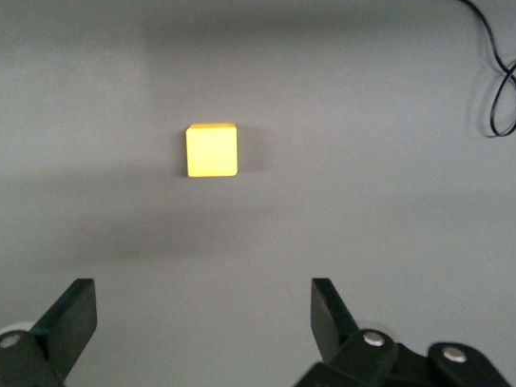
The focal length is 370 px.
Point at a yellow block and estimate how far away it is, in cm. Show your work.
Pixel: (210, 141)
Endpoints: (187, 150), (237, 150)
Size in pixels = 237 - 187 = 50 px
Physical size ≈ 5.0 cm
Depth = focal length × physical size / size in pixels = 370 × 5.0 / 50 = 37.0 cm
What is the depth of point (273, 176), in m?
0.433
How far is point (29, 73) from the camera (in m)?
0.411
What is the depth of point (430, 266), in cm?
45.5
